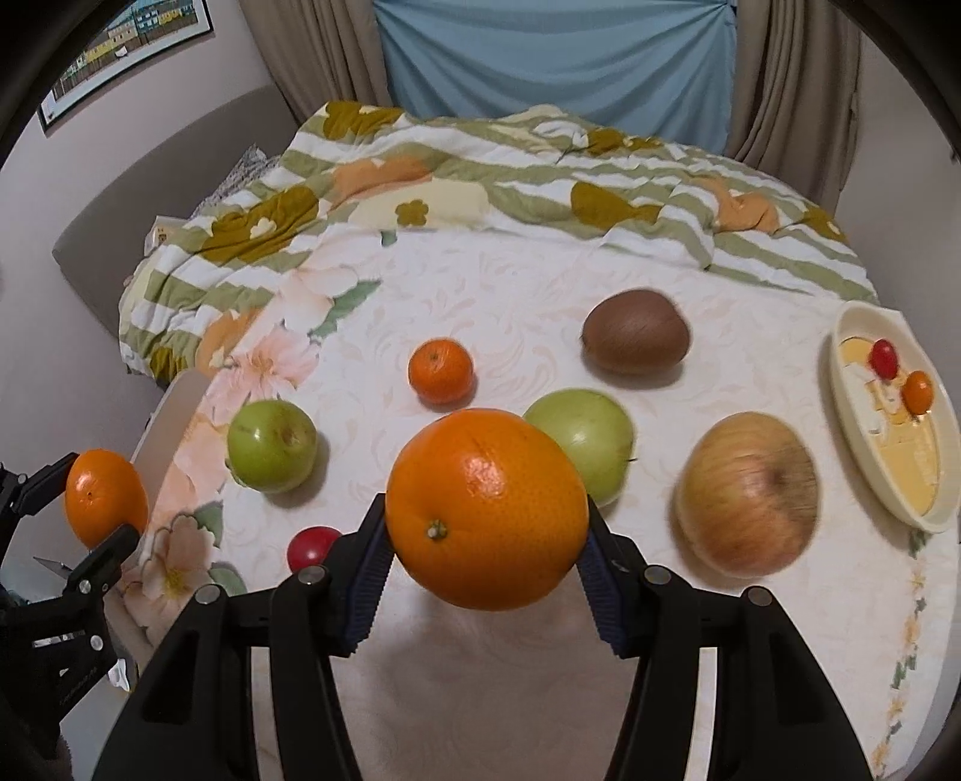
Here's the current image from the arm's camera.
If you stood behind the camera looking the way it points, which hand would be on the side of the kiwi: left or right? -> Right
If the kiwi and the mandarin located at <439, 370> swapped places, would the kiwi end up farther right in the picture? -> No
